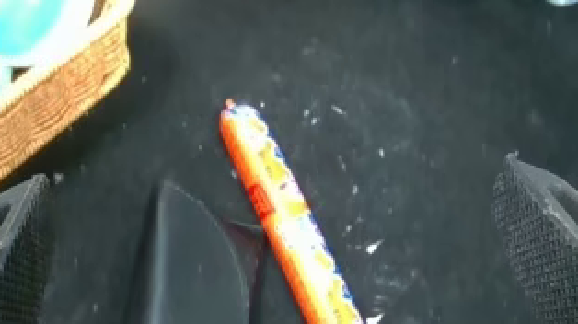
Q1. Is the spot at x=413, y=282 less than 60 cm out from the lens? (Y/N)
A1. Y.

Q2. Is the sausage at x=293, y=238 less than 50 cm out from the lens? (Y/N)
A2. Y.

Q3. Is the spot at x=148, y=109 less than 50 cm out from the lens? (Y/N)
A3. Y.

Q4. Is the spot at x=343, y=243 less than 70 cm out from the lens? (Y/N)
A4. Y.

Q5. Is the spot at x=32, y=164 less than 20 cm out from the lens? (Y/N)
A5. N.

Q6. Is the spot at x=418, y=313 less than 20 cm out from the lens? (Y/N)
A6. N.

